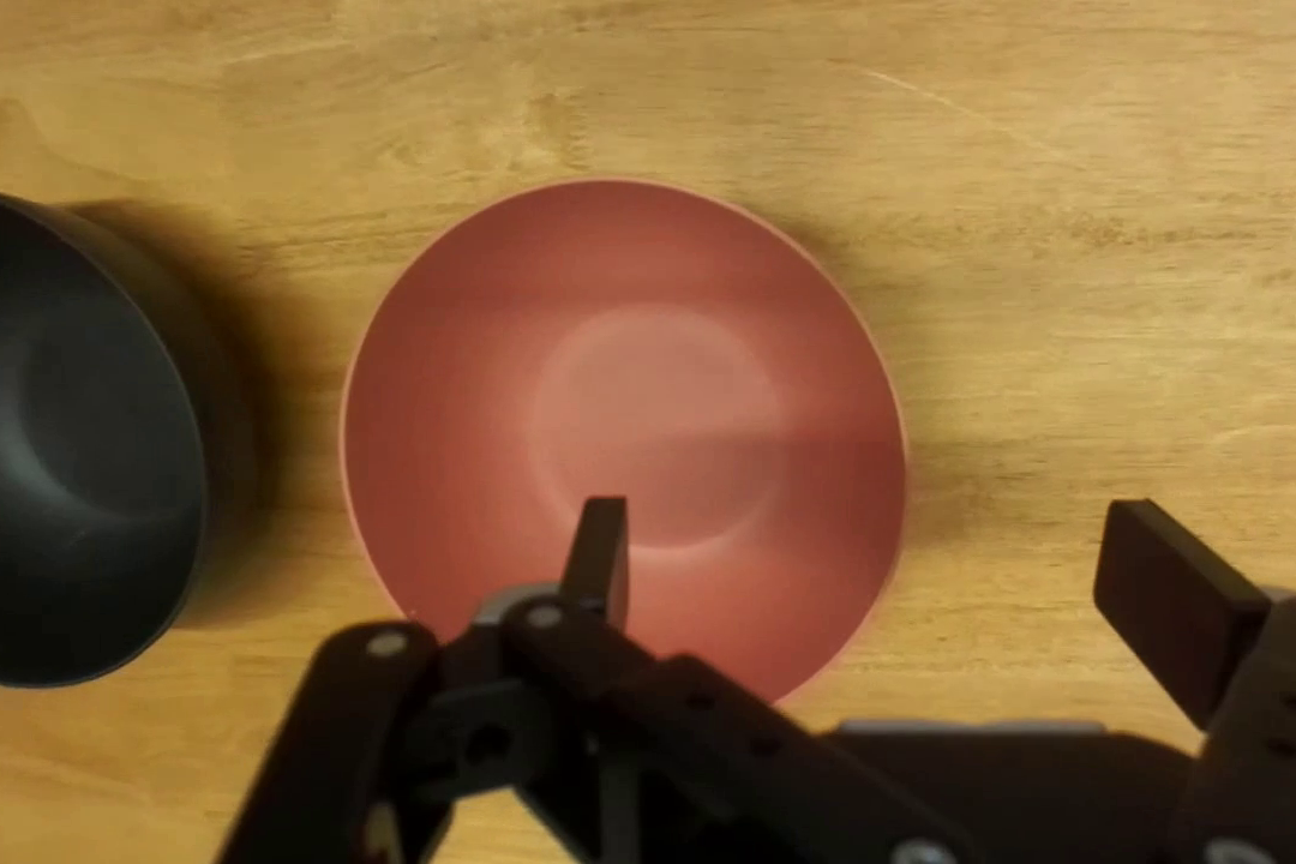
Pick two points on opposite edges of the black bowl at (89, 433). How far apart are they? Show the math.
Actual span ≈ 15.5 cm
Edge pixels: (90, 223), (90, 677)
Apparent span = 677 - 223 = 454 px
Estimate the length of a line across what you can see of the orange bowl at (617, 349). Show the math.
Actual span ≈ 16.9 cm
Edge pixels: (349, 374), (905, 477)
Apparent span = √((905 - 349)² + (477 - 374)²) = 565 px
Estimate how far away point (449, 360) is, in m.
0.291
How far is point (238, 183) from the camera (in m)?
0.321
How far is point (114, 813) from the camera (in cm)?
40.4
